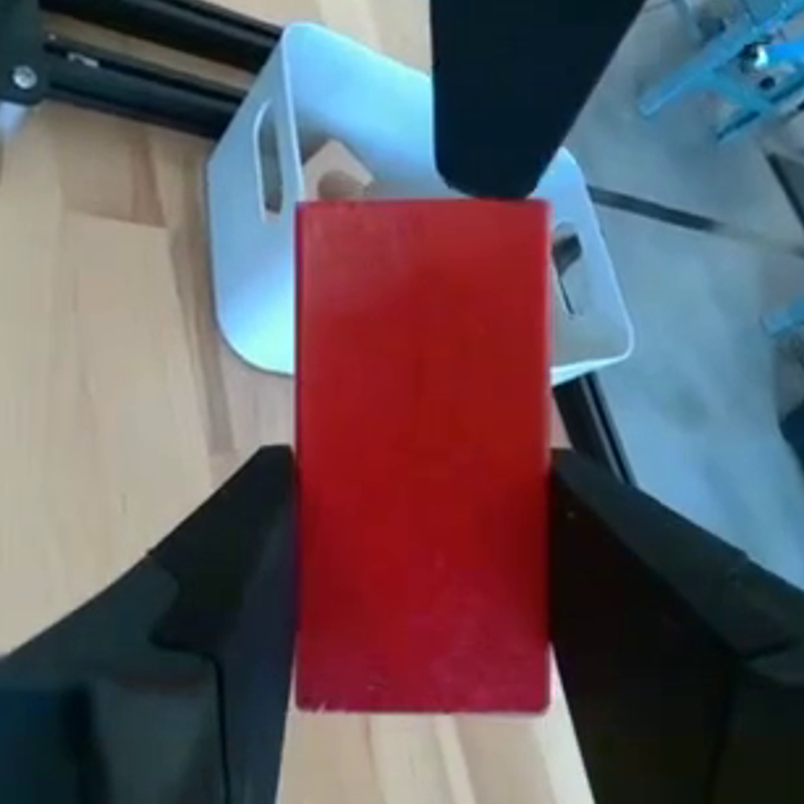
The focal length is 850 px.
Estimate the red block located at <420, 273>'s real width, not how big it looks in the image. 3 cm
